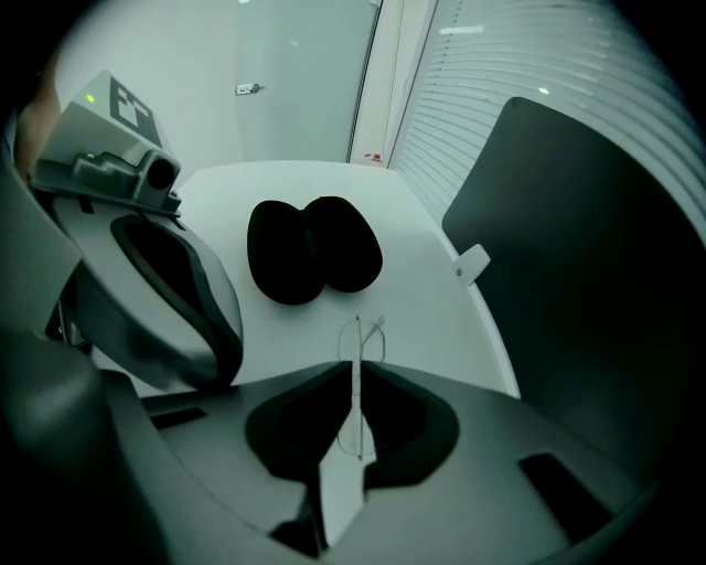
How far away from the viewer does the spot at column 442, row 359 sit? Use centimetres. 15.7 centimetres
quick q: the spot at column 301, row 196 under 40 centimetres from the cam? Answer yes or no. yes
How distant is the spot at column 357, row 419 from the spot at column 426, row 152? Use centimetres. 50.0 centimetres
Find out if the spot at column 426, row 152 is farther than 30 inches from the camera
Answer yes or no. no
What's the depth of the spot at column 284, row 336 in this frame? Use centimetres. 15.1 centimetres
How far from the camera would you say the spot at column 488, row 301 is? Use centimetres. 18.6 centimetres
